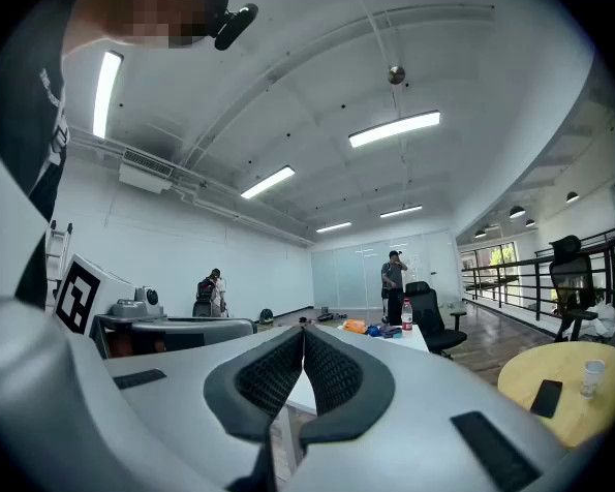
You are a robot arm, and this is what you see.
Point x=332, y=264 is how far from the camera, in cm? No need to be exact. Roughly 610 centimeters.
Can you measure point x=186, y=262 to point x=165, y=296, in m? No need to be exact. Roughly 0.83 meters.
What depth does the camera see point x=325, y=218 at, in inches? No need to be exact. Roughly 243 inches.
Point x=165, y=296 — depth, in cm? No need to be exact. Roughly 232 centimeters.
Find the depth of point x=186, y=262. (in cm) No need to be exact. Roughly 283 centimeters.
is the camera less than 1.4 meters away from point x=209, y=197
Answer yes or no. No.
